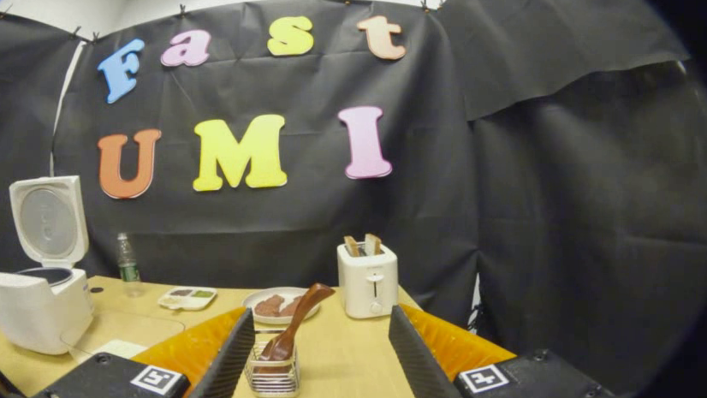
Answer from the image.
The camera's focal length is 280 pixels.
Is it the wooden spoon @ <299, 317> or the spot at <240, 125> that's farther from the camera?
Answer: The spot at <240, 125>
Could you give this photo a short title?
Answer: Gripper facing a breakfast table
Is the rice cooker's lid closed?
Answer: No, it's open.
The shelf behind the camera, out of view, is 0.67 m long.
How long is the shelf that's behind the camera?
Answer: The shelf behind the camera is 0.67 m long.
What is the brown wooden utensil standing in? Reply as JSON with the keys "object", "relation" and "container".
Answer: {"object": "brown wooden utensil", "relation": "in", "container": "small wire basket"}
